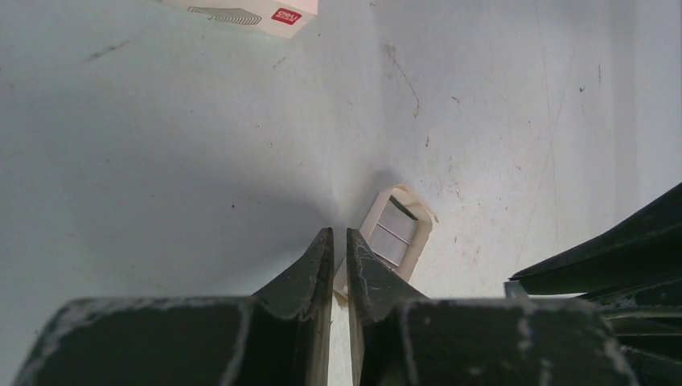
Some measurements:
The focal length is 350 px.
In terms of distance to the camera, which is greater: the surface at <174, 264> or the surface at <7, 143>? surface at <174, 264>
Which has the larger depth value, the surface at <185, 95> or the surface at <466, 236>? surface at <466, 236>
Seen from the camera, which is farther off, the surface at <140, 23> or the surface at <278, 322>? surface at <140, 23>
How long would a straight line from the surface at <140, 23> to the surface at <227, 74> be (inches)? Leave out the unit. 1.2
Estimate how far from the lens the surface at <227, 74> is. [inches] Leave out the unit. 5.1
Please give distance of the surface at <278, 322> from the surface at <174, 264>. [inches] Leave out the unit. 3.7
